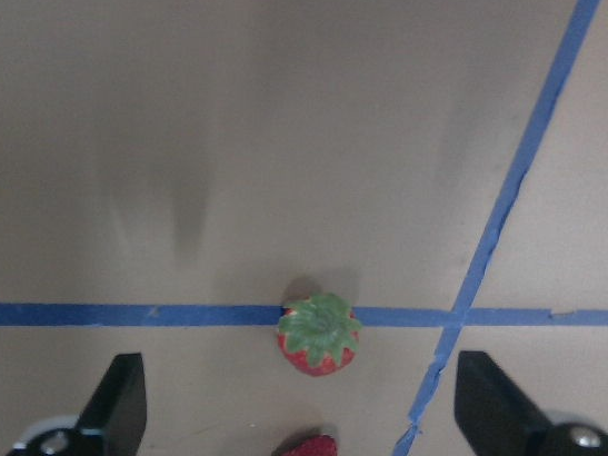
Report the distance the strawberry at pixel column 317, row 330 lies ahead of the fingertips along the gripper's heading. (Unit: cm) Format: JSON
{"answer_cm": 3.2}
How far left/right must the TCP travel to sit in line with the strawberry at pixel column 317, row 330? (Unit: cm) Format: JSON Use signs: + is left.
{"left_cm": -0.8}
